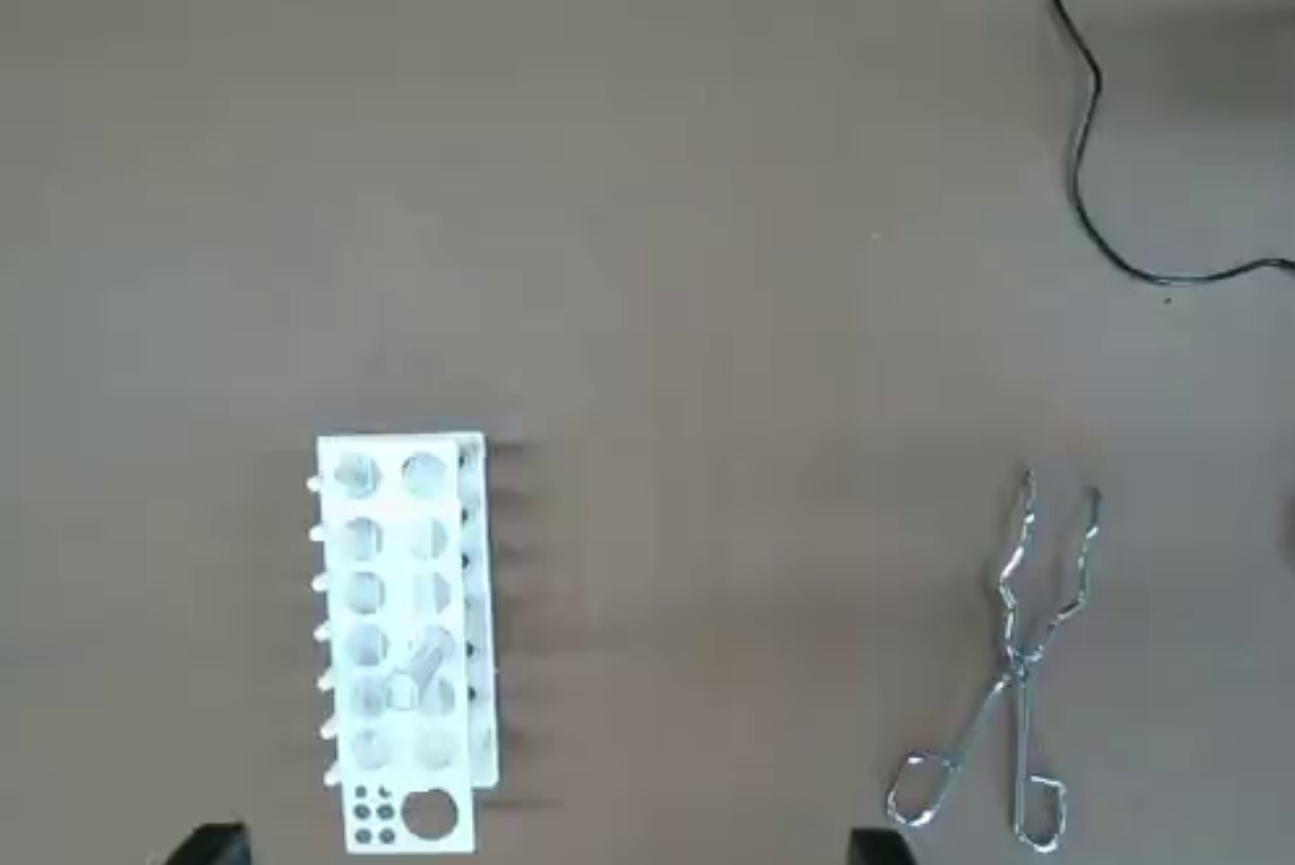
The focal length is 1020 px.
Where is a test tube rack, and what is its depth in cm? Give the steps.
Position in the image: (405, 641)
Edge pixels: (397, 436), (412, 853)
Size in pixels = √((412 − 397)² + (853 − 436)²) = 417 px
True size ≈ 22.4 cm
Distance from the camera = focal length × true size / size in pixels = 1020 × 22.4 / 417 = 54.8 cm
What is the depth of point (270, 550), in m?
0.62
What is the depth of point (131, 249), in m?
0.60
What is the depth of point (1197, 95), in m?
0.57
